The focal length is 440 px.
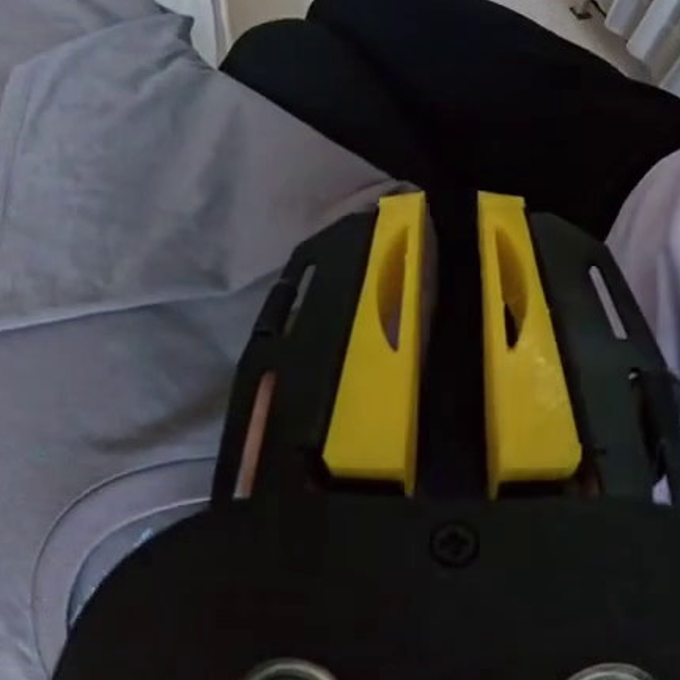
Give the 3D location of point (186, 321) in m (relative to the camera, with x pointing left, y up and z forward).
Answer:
(0.081, 0.006, 0.233)

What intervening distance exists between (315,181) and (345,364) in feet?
0.602

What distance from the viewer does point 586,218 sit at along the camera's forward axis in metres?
0.244

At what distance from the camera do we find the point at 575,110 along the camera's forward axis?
0.249 metres

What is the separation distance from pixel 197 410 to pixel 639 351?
202mm

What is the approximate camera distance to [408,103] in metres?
0.277

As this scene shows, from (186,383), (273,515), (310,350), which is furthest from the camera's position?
(186,383)

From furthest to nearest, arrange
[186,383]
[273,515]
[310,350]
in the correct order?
[186,383] > [310,350] > [273,515]

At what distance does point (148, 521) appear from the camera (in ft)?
0.679

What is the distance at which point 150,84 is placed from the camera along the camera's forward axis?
10.30 inches

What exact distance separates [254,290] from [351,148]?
113 millimetres

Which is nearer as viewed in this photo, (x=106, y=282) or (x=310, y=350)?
(x=310, y=350)

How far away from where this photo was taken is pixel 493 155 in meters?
0.260

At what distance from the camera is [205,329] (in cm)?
23.2

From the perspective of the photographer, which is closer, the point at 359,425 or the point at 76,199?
the point at 359,425

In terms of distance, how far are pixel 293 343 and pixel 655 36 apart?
1350mm

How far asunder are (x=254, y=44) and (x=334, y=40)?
0.069 m

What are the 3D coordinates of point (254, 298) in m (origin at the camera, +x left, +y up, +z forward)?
(0.045, 0.020, 0.231)

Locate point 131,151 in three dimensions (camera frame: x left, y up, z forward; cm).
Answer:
(13.6, 10.7, 24.9)

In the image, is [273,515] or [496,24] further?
[496,24]

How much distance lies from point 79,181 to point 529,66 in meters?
0.325

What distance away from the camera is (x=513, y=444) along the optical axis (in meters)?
0.068

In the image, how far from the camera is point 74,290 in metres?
0.233
